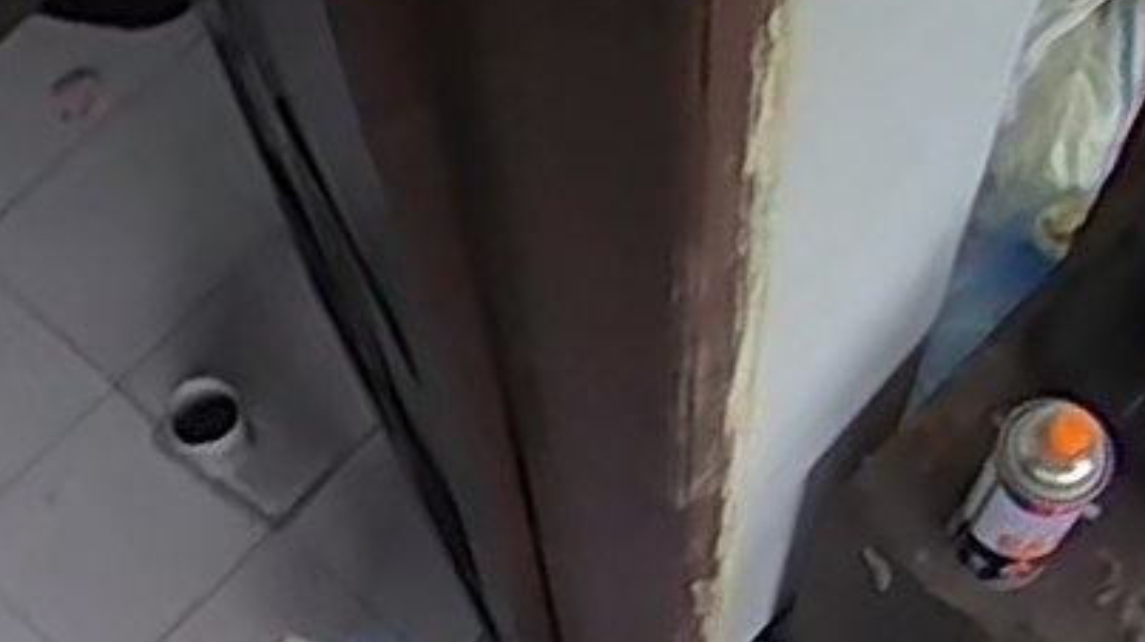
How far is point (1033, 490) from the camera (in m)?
1.12
